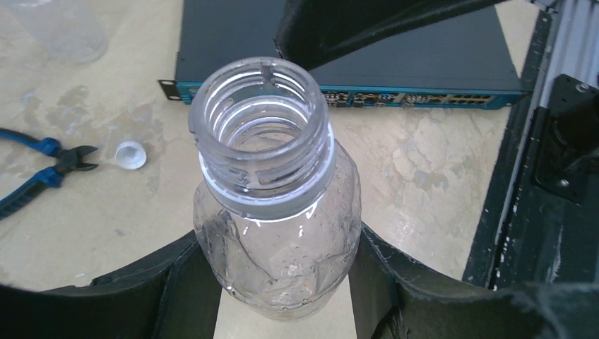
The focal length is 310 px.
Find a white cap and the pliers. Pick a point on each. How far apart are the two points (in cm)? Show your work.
White cap: at (130, 155), depth ~ 35.5 cm
Pliers: at (49, 178), depth ~ 31.8 cm
Offset in the image plane ~ 7.0 cm
Depth offset = 35.5 - 31.8 = 3.7 cm
Distance = sqrt(offset in the image plane**2 + depth offset**2) = sqrt(7.0**2 + 3.7**2) = 7.9 cm
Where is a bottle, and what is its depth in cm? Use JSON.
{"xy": [277, 207], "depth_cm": 7.7}
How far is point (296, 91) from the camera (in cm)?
7.4
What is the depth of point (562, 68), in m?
0.482
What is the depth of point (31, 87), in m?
0.368
